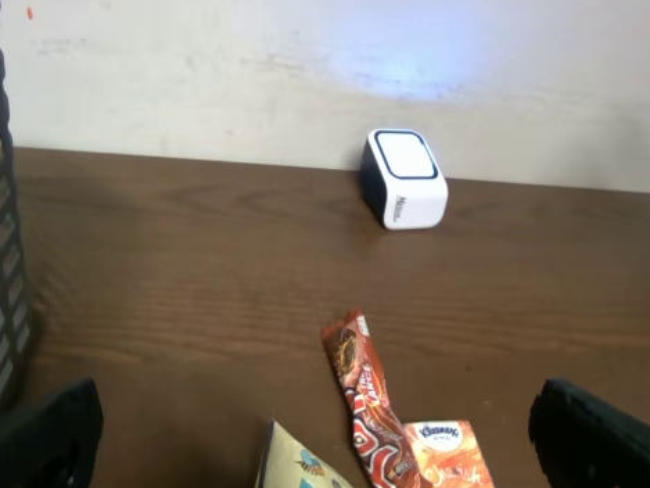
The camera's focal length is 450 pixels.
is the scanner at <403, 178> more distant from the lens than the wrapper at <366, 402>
Yep

